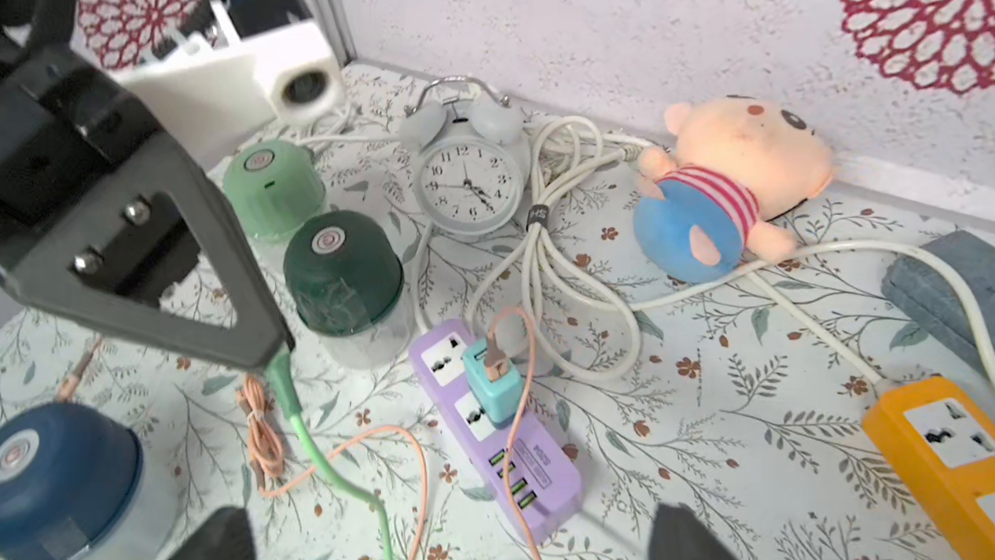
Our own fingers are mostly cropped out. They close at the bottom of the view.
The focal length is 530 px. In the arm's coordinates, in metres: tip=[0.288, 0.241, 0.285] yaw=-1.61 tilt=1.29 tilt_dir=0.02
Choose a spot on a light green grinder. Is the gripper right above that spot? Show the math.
Light green grinder: pixel (272, 186)
Where the gripper would land: below the image
Offset right in the image ≈ -0.197 m
Offset up in the image ≈ 0.339 m
Image right, in the arm's axes = (cos(yaw), sin(yaw)) = (cos(-1.61), sin(-1.61)) = (-0.039, -0.999)
Image up, in the arm's axes = (-sin(yaw), cos(yaw)) = (0.999, -0.039)
Move = offset right × image right + offset up × image up = -0.197 × (-0.039, -0.999) + 0.339 × (0.999, -0.039) = (0.346, 0.184) m
Goal = tip + move = (0.288, 0.241) + (0.346, 0.184) = (0.634, 0.425) m
Distance to move = √(0.346² + 0.184²) = 0.392 m
Lined up (within 0.02 m)? 0.392 ≥ 0.02, so no
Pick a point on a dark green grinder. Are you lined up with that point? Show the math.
Dark green grinder: pixel (343, 268)
Where the gripper would land: below the image
Offset right in the image ≈ -0.115 m
Offset up in the image ≈ 0.231 m
Image right, in the arm's axes = (cos(yaw), sin(yaw)) = (cos(-1.61), sin(-1.61)) = (-0.039, -0.999)
Image up, in the arm's axes = (-sin(yaw), cos(yaw)) = (0.999, -0.039)
Move = offset right × image right + offset up × image up = -0.115 × (-0.039, -0.999) + 0.231 × (0.999, -0.039) = (0.235, 0.106) m
Goal = tip + move = (0.288, 0.241) + (0.235, 0.106) = (0.523, 0.347) m
Distance to move = √(0.235² + 0.106²) = 0.258 m
Lined up (within 0.02 m)? 0.258 ≥ 0.02, so no
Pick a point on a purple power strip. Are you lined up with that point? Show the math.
Purple power strip: pixel (494, 424)
Where the gripper would land: below the image
Offset right in the image ≈ -0.022 m
Offset up in the image ≈ 0.147 m
Image right, in the arm's axes = (cos(yaw), sin(yaw)) = (cos(-1.61), sin(-1.61)) = (-0.039, -0.999)
Image up, in the arm's axes = (-sin(yaw), cos(yaw)) = (0.999, -0.039)
Move = offset right × image right + offset up × image up = -0.022 × (-0.039, -0.999) + 0.147 × (0.999, -0.039) = (0.148, 0.016) m
Goal = tip + move = (0.288, 0.241) + (0.148, 0.016) = (0.436, 0.257) m
Distance to move = √(0.148² + 0.016²) = 0.149 m
Lined up (within 0.02 m)? 0.149 ≥ 0.02, so no
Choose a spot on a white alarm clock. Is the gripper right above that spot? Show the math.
White alarm clock: pixel (467, 178)
Where the gripper would land: below the image
Offset right in the image ≈ -0.030 m
Offset up in the image ≈ 0.360 m
Image right, in the arm's axes = (cos(yaw), sin(yaw)) = (cos(-1.61), sin(-1.61)) = (-0.039, -0.999)
Image up, in the arm's axes = (-sin(yaw), cos(yaw)) = (0.999, -0.039)
Move = offset right × image right + offset up × image up = -0.030 × (-0.039, -0.999) + 0.360 × (0.999, -0.039) = (0.361, 0.016) m
Goal = tip + move = (0.288, 0.241) + (0.361, 0.016) = (0.649, 0.257) m
Distance to move = √(0.361² + 0.016²) = 0.361 m
Lined up (within 0.02 m)? 0.361 ≥ 0.02, so no
